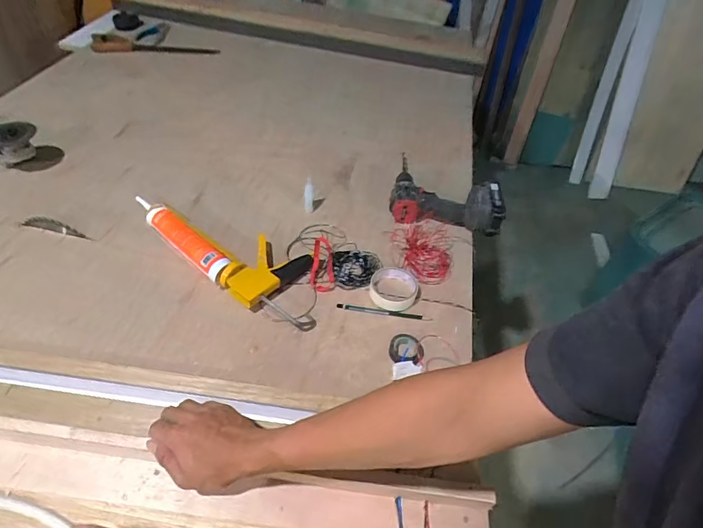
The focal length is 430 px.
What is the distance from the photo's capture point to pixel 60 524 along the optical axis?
1.086ft

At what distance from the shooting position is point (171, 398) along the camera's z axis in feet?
2.000

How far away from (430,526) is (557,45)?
5.895 ft

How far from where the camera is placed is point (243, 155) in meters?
1.100

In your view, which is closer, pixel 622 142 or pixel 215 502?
pixel 215 502

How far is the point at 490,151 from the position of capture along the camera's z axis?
2.328 m

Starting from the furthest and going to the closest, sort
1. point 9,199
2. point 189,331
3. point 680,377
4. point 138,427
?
point 9,199
point 189,331
point 138,427
point 680,377

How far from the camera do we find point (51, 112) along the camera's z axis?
117.0 centimetres

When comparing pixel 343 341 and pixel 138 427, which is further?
pixel 343 341

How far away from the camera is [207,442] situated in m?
0.479

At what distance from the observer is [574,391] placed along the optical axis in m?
0.283

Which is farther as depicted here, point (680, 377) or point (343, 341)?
point (343, 341)

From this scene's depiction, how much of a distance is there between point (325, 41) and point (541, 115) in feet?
3.668

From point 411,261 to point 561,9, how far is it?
118.8 centimetres

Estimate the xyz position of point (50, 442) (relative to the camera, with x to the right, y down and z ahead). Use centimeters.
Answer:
(-37.2, 22.1, 52.6)

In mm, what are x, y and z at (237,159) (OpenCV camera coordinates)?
(-286, -261, 1076)

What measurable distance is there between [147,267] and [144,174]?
359mm

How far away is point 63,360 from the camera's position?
0.640 m

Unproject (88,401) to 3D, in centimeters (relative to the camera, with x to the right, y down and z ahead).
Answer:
(-36.9, 19.2, 59.8)

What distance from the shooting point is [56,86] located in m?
1.272

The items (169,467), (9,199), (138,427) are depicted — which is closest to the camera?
(169,467)

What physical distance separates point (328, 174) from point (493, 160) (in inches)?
66.37

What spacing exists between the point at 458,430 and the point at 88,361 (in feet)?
1.848
